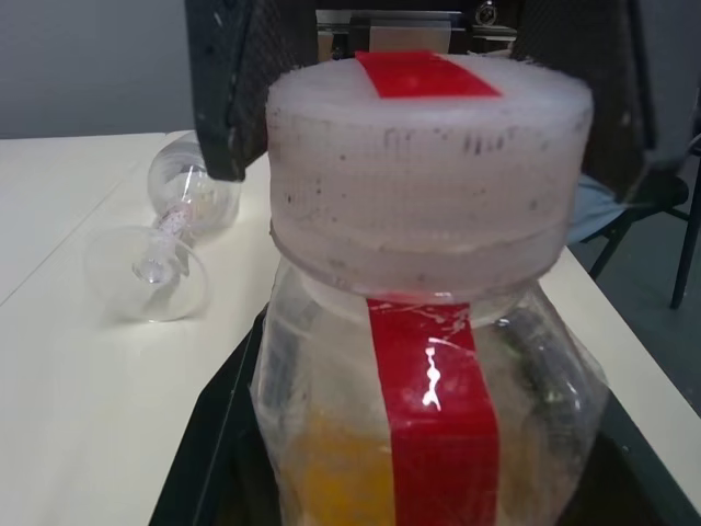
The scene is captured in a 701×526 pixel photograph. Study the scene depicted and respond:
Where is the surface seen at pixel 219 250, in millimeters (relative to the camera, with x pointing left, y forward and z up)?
(100, 326, 11)

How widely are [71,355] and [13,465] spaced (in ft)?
0.22

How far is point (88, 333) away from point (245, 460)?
0.26 metres

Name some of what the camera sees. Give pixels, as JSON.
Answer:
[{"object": "wine glass", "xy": [164, 236]}]

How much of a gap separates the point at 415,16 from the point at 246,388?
9.6cm

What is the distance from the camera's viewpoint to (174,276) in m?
0.29

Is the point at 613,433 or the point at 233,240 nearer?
the point at 613,433

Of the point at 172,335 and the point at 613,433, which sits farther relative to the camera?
the point at 172,335

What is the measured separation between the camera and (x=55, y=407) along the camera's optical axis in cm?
22.2

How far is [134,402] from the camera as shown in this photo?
0.22 metres

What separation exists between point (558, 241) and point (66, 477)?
227 millimetres

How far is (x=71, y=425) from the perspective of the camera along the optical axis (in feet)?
0.70

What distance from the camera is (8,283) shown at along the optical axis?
31.2 centimetres

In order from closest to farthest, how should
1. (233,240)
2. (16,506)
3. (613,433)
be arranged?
1. (613,433)
2. (16,506)
3. (233,240)

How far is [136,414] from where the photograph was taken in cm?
21.6

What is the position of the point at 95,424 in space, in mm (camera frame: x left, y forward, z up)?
(128, 212, -80)

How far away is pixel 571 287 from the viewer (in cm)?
29.9

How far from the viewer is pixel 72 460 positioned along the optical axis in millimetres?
198
